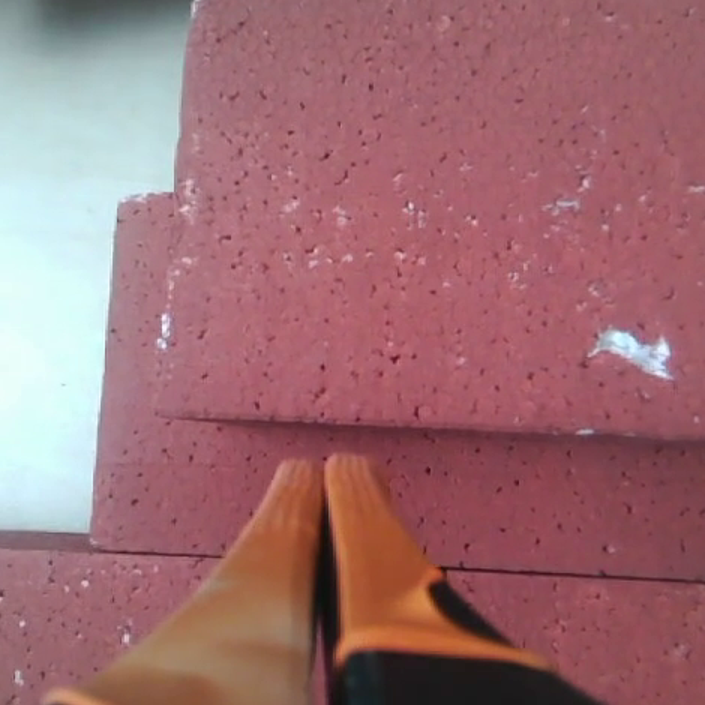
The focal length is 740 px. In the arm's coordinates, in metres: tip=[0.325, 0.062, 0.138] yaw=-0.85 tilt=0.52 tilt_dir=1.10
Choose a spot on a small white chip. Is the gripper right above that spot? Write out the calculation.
Small white chip: at (630, 348)
Going straight down, the gripper lands at: (392, 465)
Gap right in the picture ≈ 0.060 m
Gap up in the picture ≈ 0.031 m
Picture right, in the arm's axes = (cos(yaw), sin(yaw)) = (cos(-0.85), sin(-0.85)) = (0.660, -0.751)
Picture up, in the arm's axes = (-sin(yaw), cos(yaw)) = (0.751, 0.660)
Move = gap right × picture right + gap up × picture up = 0.060 × (0.660, -0.751) + 0.031 × (0.751, 0.660) = (0.063, -0.025) m
New position = tip + move = (0.325, 0.062) + (0.063, -0.025) = (0.388, 0.037) m
Distance to move = √(0.063² + (-0.025)²) = 0.068 m
Lined up (within 0.02 m)? 0.068 ≥ 0.02, so no
